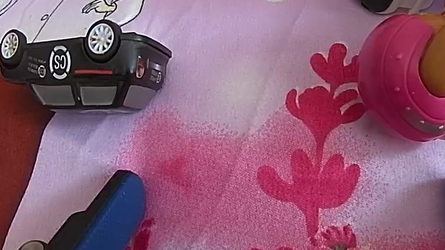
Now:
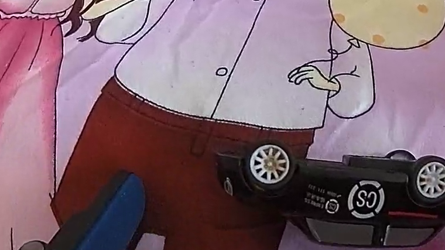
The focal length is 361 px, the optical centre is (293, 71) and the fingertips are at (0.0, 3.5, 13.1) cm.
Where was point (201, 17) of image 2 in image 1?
out of view
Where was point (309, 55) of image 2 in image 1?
out of view
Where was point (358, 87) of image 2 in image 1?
[129, 5]
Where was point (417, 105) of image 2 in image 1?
[177, 8]
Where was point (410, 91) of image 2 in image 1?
out of view
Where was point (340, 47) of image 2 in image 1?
out of view
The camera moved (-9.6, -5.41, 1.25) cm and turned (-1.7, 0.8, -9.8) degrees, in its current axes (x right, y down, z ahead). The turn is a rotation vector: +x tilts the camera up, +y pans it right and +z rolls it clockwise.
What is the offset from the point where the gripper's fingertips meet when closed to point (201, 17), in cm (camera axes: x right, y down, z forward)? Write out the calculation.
Same point in image 1: out of view, so can't triangulate
Depth by eye ≈ 15.1 cm
Right of the camera ≈ -4.0 cm
Down from the camera ≈ -2.3 cm
Offset = (right, down, depth) − fingertips = (-4.0, -2.3, 15.1) − (0.0, 3.5, 13.1) = (-4.0, -5.8, 2.0) cm
Is that point where the fingertips would close? no
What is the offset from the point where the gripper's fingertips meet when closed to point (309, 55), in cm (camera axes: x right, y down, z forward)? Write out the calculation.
Same point in image 1: out of view, so can't triangulate
Depth by eye ≈ 14.5 cm
Right of the camera = (x − centre x) × depth ÷ focal length = (309 − 293) × 14.5 ÷ 361 = 0.6 cm
Down from the camera = (y − centre y) × depth ÷ focal length = (55 − 71) × 14.5 ÷ 361 = -0.6 cm
Offset = (right, down, depth) − fingertips = (0.6, -0.6, 14.5) − (0.0, 3.5, 13.1) = (0.6, -4.1, 1.4) cm
Is that point where the fingertips would close? no
